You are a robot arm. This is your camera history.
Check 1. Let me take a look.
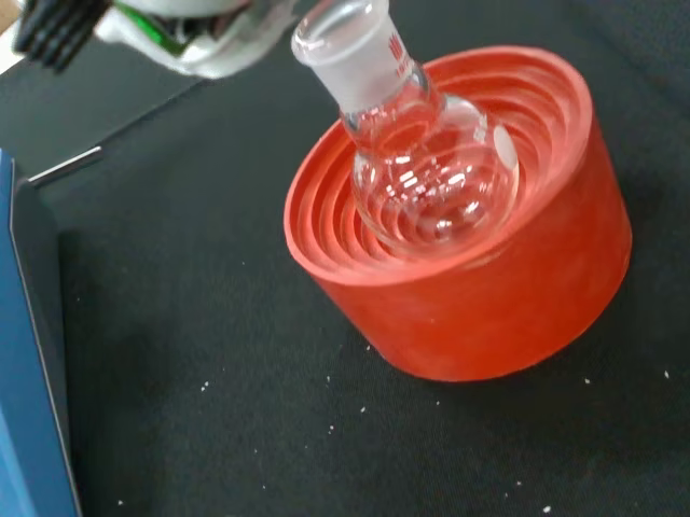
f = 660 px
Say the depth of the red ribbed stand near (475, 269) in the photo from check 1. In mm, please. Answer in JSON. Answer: {"value_mm": 158}
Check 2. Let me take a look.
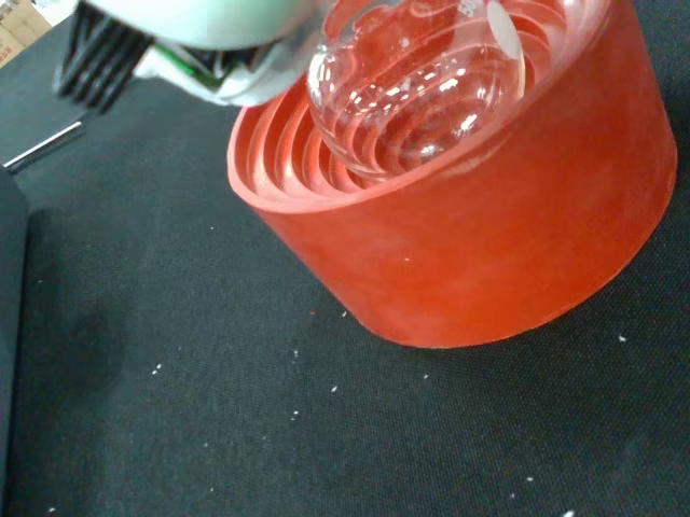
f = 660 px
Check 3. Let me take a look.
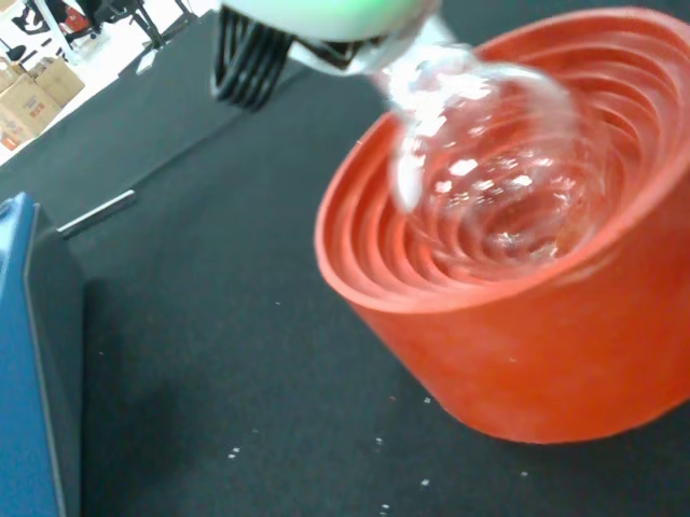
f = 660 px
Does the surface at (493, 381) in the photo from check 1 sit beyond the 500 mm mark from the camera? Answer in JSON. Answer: {"value": false}
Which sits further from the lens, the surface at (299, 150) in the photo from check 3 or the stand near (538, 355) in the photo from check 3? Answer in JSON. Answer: {"value": "surface at (299, 150) in the photo from check 3"}
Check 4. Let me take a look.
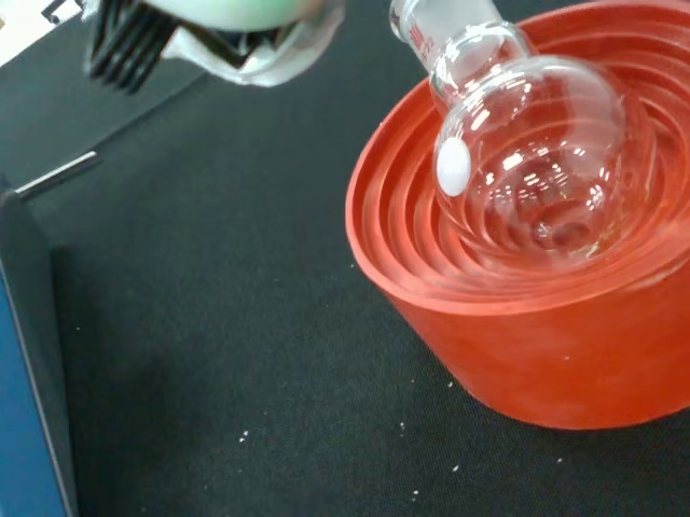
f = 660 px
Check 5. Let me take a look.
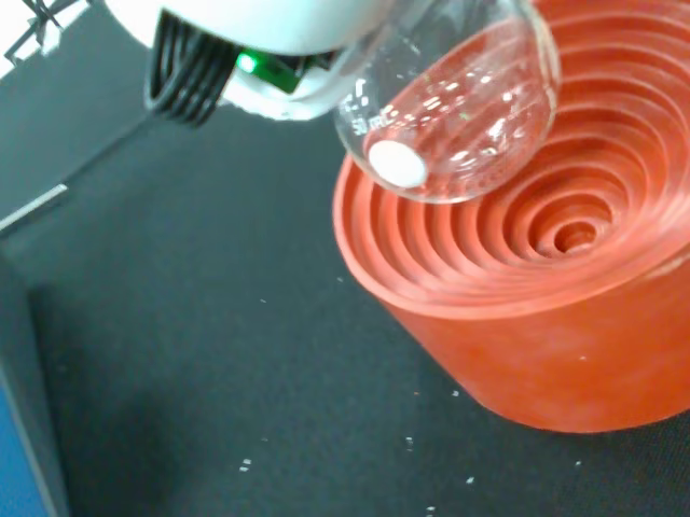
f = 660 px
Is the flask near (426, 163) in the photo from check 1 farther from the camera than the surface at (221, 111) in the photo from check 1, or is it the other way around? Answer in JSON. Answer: {"value": "surface at (221, 111) in the photo from check 1"}
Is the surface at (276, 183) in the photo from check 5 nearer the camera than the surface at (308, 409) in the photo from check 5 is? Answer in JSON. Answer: {"value": false}
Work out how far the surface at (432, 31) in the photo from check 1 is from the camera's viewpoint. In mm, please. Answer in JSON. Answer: {"value_mm": 336}
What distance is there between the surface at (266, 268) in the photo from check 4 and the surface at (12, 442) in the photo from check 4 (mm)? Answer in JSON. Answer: {"value_mm": 101}
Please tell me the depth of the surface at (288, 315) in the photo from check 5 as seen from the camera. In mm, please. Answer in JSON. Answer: {"value_mm": 225}
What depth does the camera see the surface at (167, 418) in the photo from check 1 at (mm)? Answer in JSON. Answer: {"value_mm": 248}
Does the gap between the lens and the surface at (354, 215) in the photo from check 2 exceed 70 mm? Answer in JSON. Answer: {"value": true}
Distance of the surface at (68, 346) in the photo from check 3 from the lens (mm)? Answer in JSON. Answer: {"value_mm": 291}
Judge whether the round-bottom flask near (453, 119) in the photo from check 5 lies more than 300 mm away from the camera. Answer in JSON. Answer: {"value": false}
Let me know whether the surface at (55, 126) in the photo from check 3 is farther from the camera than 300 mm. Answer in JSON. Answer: {"value": true}
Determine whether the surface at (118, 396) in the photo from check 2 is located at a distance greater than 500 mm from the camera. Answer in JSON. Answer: {"value": false}
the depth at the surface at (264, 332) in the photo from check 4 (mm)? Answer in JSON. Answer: {"value_mm": 229}
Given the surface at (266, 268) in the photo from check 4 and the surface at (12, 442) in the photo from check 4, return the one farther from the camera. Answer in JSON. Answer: {"value": "surface at (266, 268) in the photo from check 4"}
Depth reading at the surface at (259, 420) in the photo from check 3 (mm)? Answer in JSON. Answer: {"value_mm": 212}
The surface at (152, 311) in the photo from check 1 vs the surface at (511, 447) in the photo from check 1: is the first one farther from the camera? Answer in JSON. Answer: {"value": true}
